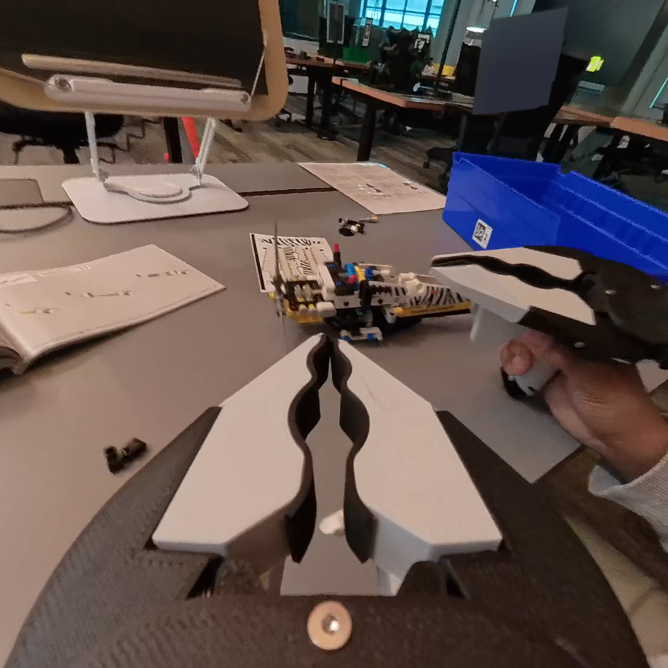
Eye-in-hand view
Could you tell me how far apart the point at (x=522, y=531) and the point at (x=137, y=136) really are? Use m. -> Somewhere around 4.153 m.
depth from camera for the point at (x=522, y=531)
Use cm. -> Close to 6.2 cm.
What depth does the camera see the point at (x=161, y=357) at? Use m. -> Approximately 0.306 m.
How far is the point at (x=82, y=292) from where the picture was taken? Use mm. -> About 353 mm from the camera.
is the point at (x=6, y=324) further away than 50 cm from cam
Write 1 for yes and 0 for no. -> 0
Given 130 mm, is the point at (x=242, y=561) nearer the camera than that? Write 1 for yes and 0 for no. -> 1
